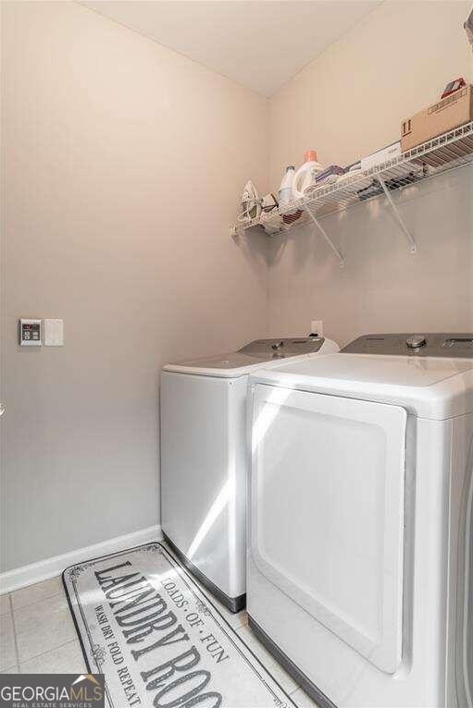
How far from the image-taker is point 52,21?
5.57 ft

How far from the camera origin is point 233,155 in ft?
7.76

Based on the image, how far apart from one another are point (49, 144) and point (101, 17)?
0.76 meters

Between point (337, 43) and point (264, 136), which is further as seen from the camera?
point (264, 136)

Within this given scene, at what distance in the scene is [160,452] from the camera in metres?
2.04

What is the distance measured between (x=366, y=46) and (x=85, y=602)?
9.63 ft

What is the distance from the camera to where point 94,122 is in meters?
1.83

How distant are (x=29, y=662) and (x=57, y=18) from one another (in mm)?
2675

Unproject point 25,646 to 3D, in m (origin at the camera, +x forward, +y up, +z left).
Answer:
(1.30, -1.05, 0.75)

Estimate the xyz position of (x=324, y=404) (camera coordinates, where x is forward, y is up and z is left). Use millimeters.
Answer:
(992, -138, -240)

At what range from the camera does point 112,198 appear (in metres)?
1.89

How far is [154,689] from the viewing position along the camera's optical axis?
44.5 inches

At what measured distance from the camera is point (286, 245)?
2391 millimetres

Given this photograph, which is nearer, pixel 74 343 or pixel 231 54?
pixel 74 343

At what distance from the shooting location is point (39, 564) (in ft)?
5.52

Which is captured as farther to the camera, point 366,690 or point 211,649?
point 211,649

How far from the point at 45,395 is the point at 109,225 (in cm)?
91

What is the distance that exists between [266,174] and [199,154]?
55 cm

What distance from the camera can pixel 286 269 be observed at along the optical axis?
2393mm

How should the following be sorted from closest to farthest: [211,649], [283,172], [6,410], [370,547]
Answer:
[370,547], [211,649], [6,410], [283,172]

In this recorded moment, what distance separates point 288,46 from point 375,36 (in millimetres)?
498

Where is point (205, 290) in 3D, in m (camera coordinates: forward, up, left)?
(2.24, 0.39, 0.19)

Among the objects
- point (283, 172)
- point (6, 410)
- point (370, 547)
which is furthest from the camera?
point (283, 172)
